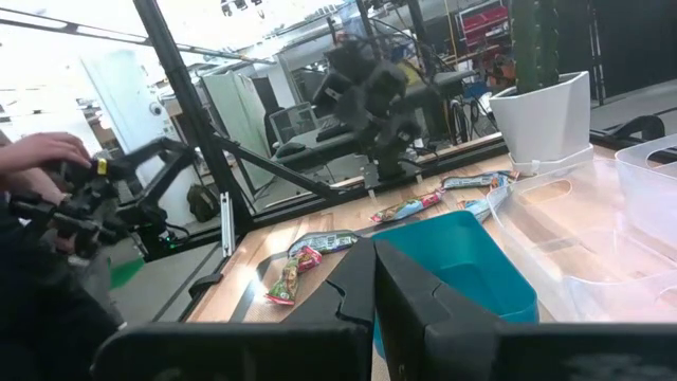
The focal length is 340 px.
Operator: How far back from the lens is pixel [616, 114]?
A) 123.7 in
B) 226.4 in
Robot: A) 123.7 in
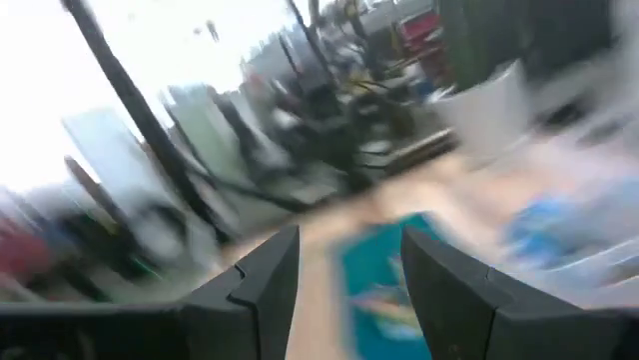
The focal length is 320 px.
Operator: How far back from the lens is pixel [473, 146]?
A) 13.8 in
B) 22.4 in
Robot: B) 22.4 in
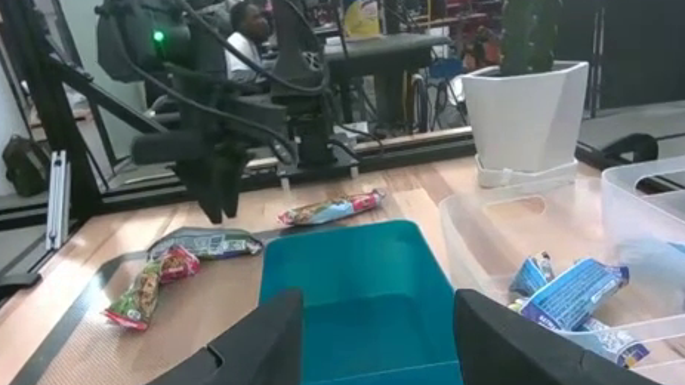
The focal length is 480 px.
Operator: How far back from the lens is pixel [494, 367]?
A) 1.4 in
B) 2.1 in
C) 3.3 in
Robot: C) 3.3 in
